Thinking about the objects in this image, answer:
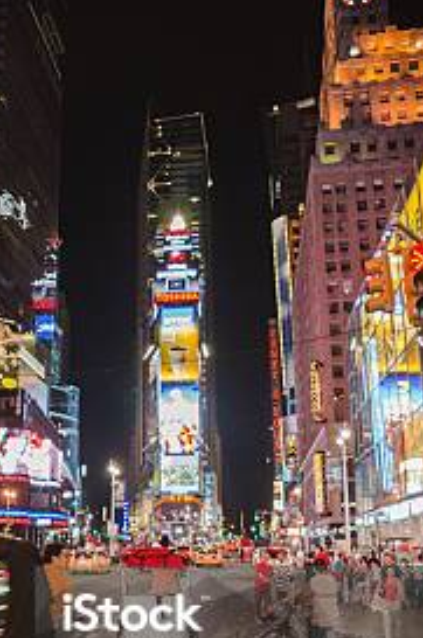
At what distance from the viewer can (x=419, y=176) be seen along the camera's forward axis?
52.7 metres

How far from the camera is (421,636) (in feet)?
59.0

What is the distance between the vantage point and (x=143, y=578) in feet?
45.4

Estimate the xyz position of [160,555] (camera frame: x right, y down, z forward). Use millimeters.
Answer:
(-1009, 4624, 13315)

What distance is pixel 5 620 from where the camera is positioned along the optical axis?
5.05 m

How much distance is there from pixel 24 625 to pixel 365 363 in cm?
6480

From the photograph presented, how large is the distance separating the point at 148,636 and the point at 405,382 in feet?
143

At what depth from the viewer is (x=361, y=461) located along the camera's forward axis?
72.3 metres

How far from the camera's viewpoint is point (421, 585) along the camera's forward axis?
24.7 m

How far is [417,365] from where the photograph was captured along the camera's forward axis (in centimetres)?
5295

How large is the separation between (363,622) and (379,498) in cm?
4330

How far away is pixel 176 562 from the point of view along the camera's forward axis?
517 inches

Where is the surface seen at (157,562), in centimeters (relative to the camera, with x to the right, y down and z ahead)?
(-104, 469, 1309)

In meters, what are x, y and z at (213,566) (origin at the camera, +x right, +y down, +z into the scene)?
(0.14, 20.34, 56.06)

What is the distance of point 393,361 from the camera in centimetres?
5485
